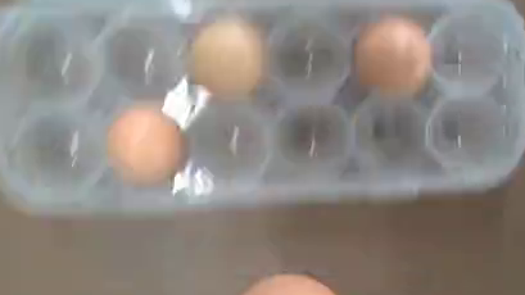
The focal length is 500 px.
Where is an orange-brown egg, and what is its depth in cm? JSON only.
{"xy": [145, 141], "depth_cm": 26.0}
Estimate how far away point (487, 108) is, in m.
0.30
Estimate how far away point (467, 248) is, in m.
0.34
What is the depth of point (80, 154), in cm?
28.7
